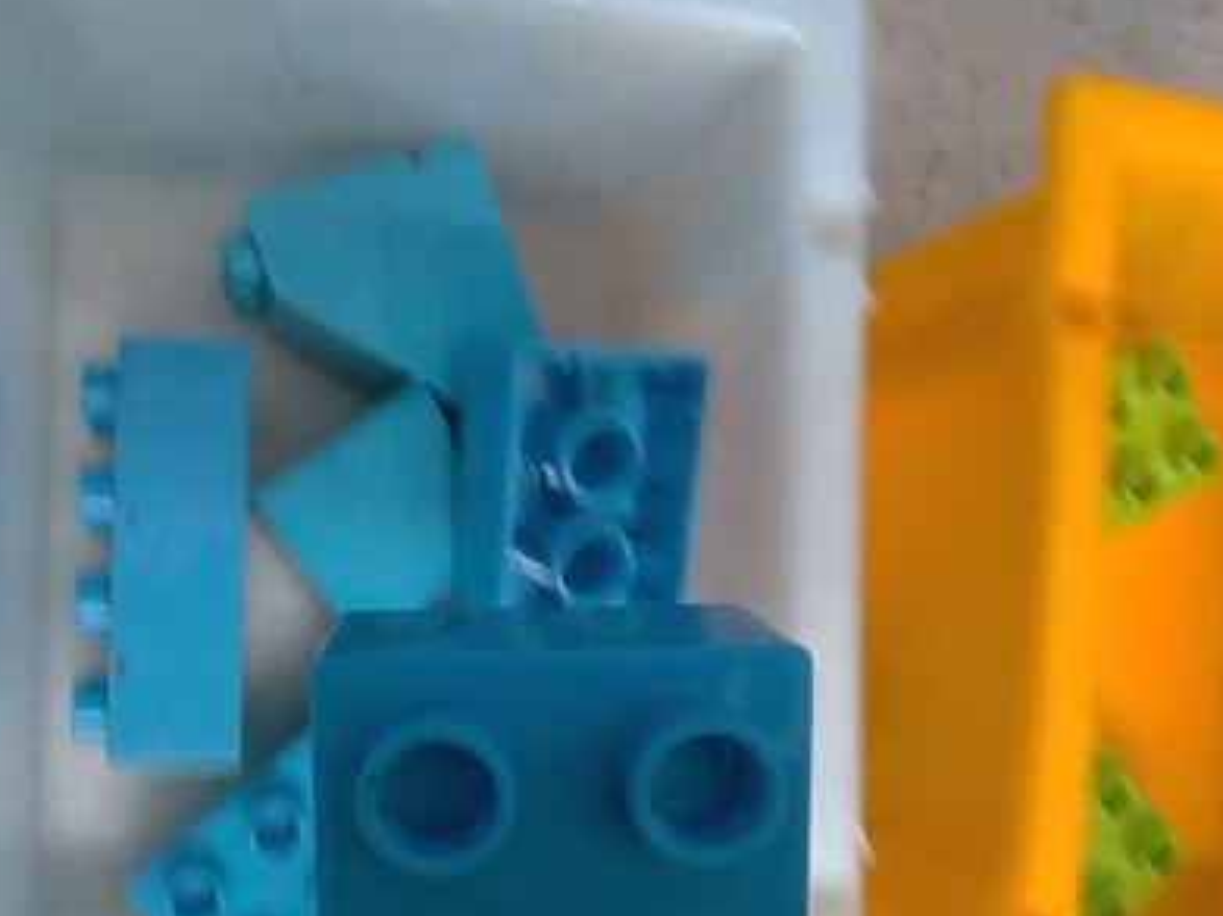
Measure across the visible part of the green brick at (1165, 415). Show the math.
True span ≈ 3.2 cm
Endpoints: (1165, 345), (1165, 504)
Span in the image = 504 − 345 = 159 px
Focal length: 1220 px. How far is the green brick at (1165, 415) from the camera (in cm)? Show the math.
Depth = focal length × true span / span in the image = 1220 × 3.2 / 159 = 24.6 cm
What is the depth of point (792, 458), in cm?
15.9
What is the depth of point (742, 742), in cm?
7.6
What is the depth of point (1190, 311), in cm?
24.3
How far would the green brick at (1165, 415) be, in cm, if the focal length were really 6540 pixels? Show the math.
Depth = focal length × true span / span in the image = 6540 × 3.2 / 159 = 131.6 cm
